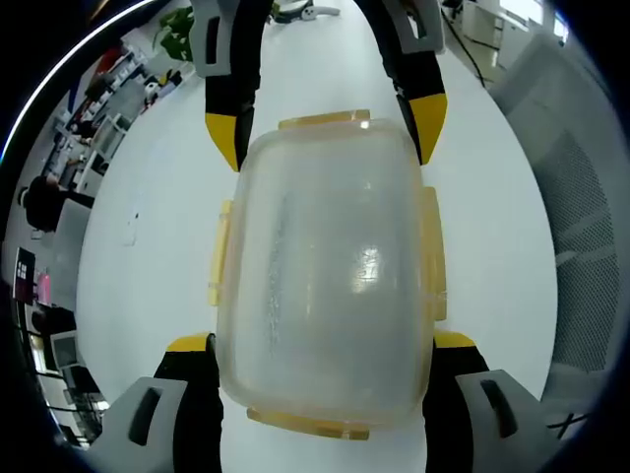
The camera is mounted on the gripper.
Prompt: Need depth of the point at (200, 80) from the camera. Measure in metres. Tell me briefly.
Response: I'd say 0.408m.

Prompt: Need depth of the point at (417, 131) from the camera. Measure in metres. Tell me briefly.
Response: I'd say 0.098m.

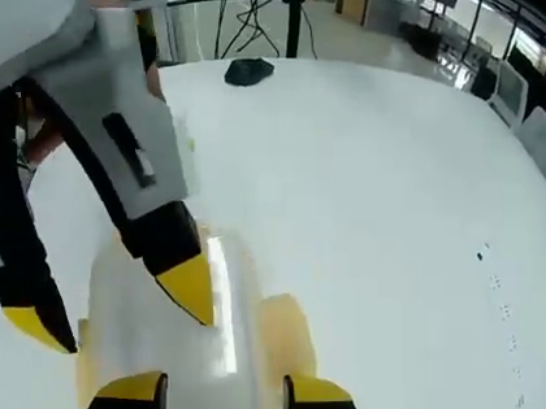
Prompt: Need depth of the point at (425, 117) from the camera. Measure in metres. Tell me briefly.
Response: I'd say 0.477m.

Prompt: Need depth of the point at (345, 247) from the camera. Measure in metres. Tell me briefly.
Response: I'd say 0.269m.

